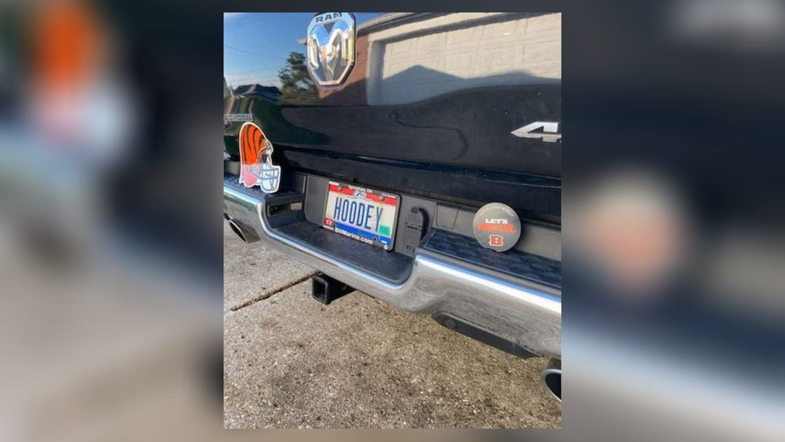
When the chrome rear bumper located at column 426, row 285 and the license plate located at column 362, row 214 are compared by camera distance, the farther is the license plate.
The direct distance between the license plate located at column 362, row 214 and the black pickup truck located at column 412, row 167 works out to one foot.
